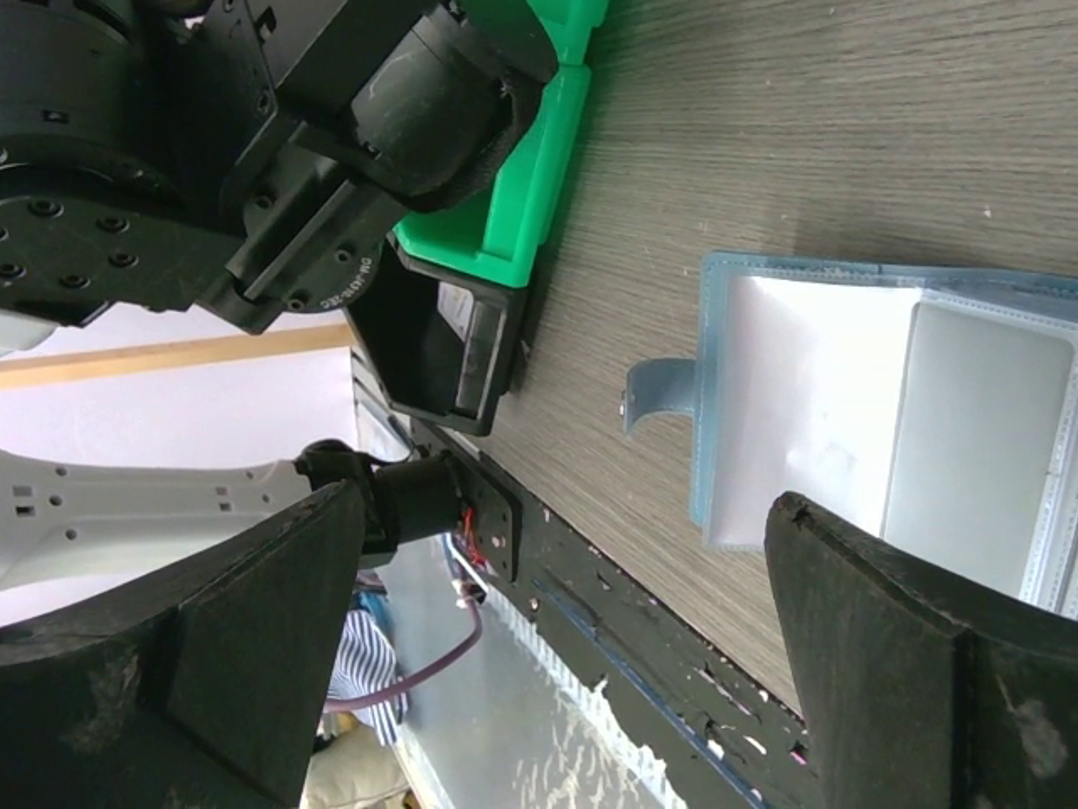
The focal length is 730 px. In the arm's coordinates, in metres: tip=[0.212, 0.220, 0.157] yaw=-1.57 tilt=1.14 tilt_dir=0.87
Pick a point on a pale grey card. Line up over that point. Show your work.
Pale grey card: at (982, 437)
Going straight down, the gripper lands at: (919, 422)
Error right in the image ≈ 0.021 m
Error up in the image ≈ 0.002 m
Image right, in the arm's axes = (cos(yaw), sin(yaw)) = (cos(-1.57), sin(-1.57)) = (0.001, -1.000)
Image up, in the arm's axes = (-sin(yaw), cos(yaw)) = (1.000, 0.001)
Move = error right · image right + error up · image up = 0.021 · (0.001, -1.000) + 0.002 · (1.000, 0.001) = (0.002, -0.021) m
New position = tip + move = (0.212, 0.220) + (0.002, -0.021) = (0.214, 0.199) m
Length of the move = √(0.002² + (-0.021)²) = 0.021 m
Lined up to begin with (within 0.02 m)? 0.021 ≥ 0.02, so no
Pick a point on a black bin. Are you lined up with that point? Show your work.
Black bin: at (443, 361)
Going straight down, the gripper lands at: (919, 422)
Error right in the image ≈ -0.358 m
Error up in the image ≈ -0.037 m (as if seen from straight overhead; perspective puts the point's pixel above the landing spot)
Image right, in the arm's axes = (cos(yaw), sin(yaw)) = (cos(-1.57), sin(-1.57)) = (0.001, -1.000)
Image up, in the arm's axes = (-sin(yaw), cos(yaw)) = (1.000, 0.001)
Move = error right · image right + error up · image up = -0.358 · (0.001, -1.000) + (-0.037) · (1.000, 0.001) = (-0.037, 0.358) m
New position = tip + move = (0.212, 0.220) + (-0.037, 0.358) = (0.175, 0.578) m
Length of the move = √((-0.037)² + 0.358²) = 0.360 m
Lined up (within 0.02 m)? 0.360 ≥ 0.02, so no
